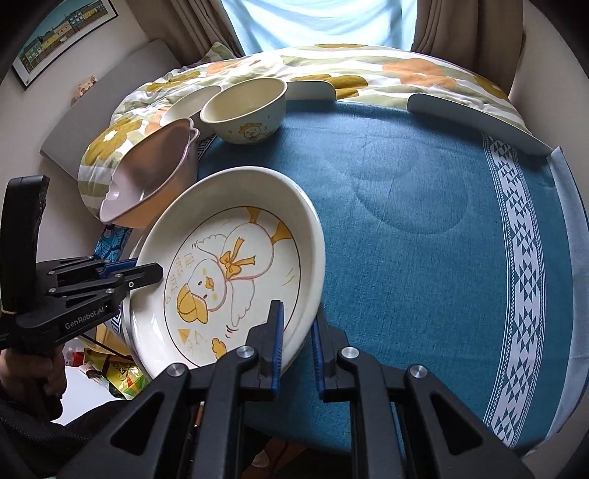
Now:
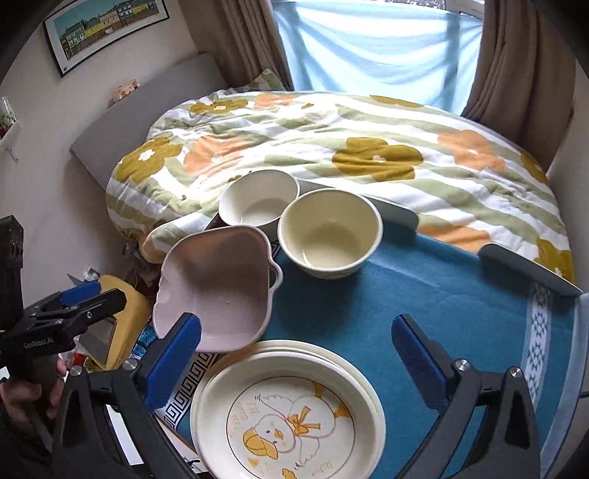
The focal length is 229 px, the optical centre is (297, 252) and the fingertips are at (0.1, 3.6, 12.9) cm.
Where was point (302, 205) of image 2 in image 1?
[224, 98]
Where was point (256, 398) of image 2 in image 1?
[193, 245]
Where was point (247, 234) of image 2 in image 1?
[179, 126]
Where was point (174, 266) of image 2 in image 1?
[122, 173]
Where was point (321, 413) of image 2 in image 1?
[256, 242]
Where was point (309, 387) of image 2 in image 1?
[244, 214]
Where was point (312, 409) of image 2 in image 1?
[246, 239]
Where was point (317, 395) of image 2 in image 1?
[252, 221]
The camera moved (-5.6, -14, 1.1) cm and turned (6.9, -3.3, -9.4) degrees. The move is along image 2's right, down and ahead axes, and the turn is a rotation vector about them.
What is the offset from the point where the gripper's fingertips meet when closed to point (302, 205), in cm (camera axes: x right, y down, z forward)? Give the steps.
Same point in image 1: (224, 98)
Lens distortion: too large to triangulate
Depth by eye ≈ 27.6 cm
Right of the camera ≈ 0.7 cm
Down from the camera ≈ -5.8 cm
Offset = (right, down, depth) − fingertips = (0.7, -5.8, 27.6) − (0.1, 3.6, 12.9) = (0.6, -9.4, 14.7) cm
If I closed now, would that point be between the fingertips? no
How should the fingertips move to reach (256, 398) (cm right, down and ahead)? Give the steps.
Same point in image 1: (193, 245)
Lens distortion: too large to triangulate
Depth by eye ≈ 19.4 cm
Right of the camera ≈ -4.1 cm
Down from the camera ≈ 14.6 cm
Offset = (right, down, depth) − fingertips = (-4.1, 14.6, 19.4) − (0.1, 3.6, 12.9) = (-4.2, 11.0, 6.5) cm
If I closed now, would that point be between the fingertips? no
